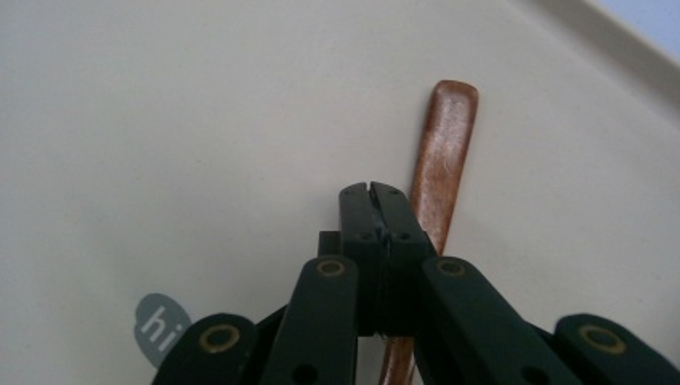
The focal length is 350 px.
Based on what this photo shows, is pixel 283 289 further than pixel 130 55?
No

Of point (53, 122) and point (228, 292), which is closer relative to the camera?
point (228, 292)

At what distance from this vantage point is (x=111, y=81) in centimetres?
14.1

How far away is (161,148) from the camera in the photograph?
0.431ft

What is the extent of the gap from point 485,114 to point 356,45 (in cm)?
5.5

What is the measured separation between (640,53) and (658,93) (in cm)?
1.5

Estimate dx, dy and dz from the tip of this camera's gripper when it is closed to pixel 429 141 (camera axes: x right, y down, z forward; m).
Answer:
(0.022, -0.024, 0.009)

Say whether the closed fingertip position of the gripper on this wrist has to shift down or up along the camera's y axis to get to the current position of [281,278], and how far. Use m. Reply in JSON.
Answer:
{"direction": "down", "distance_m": 0.022}

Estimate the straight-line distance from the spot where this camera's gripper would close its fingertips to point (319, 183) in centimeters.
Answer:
2.1

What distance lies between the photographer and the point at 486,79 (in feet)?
0.415

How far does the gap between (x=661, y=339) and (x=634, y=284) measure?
16mm

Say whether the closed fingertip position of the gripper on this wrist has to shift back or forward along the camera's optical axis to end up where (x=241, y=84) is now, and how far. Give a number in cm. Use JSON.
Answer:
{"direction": "forward", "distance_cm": 2.3}

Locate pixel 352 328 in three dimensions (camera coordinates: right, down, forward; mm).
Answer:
(2, 21, 53)

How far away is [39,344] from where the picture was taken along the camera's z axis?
0.118 metres

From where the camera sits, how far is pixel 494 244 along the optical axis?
11.3 cm

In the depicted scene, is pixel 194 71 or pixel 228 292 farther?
pixel 194 71

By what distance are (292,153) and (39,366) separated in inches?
4.38

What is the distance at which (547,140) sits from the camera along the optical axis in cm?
11.9

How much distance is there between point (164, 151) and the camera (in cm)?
13.1

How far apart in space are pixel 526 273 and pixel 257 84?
0.380ft

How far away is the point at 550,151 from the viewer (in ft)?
0.389

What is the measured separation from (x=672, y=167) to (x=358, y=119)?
105mm

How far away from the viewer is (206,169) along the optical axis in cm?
12.8

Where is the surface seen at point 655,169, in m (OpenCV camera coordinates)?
(0.104, -0.008, 0.114)

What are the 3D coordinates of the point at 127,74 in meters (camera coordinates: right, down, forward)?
(-0.086, -0.048, 0.141)
